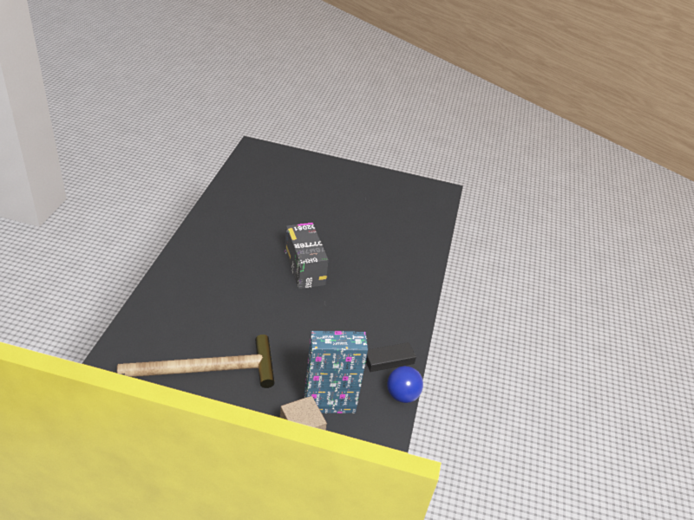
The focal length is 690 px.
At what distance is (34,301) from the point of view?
8.031ft

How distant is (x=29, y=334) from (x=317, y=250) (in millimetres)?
1356

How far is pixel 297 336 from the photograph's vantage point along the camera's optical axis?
1.38m

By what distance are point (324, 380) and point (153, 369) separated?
32.2cm

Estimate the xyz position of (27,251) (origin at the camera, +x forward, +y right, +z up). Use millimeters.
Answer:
(2630, -1217, 31)

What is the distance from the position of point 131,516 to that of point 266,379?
0.44 metres

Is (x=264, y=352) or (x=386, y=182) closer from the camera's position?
(x=264, y=352)

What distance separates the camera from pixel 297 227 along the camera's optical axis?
1520 millimetres

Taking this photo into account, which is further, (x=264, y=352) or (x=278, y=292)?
(x=278, y=292)

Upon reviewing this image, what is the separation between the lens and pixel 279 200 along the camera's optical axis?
1.71 meters

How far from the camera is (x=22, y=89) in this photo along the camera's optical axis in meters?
2.43

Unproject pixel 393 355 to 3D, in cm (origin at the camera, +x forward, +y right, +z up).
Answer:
(134.1, 9.0, -18.6)

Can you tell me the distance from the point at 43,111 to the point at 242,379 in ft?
5.82

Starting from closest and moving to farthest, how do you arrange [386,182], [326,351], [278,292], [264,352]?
1. [326,351]
2. [264,352]
3. [278,292]
4. [386,182]

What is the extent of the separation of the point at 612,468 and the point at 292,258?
1352 mm

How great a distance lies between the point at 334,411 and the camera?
1.25 meters

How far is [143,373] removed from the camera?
1255 mm

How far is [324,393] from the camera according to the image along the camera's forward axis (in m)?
1.21

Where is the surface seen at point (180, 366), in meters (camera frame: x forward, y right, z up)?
(1.266, -0.305, -0.195)

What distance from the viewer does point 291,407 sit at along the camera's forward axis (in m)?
1.18

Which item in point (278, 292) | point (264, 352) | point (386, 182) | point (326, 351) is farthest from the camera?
point (386, 182)

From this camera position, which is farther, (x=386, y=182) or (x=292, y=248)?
(x=386, y=182)

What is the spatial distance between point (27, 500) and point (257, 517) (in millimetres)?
336
